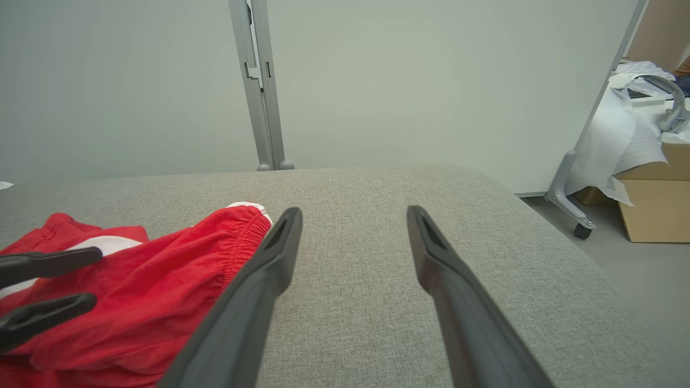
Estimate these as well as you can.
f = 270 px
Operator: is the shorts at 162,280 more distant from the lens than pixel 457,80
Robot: No.
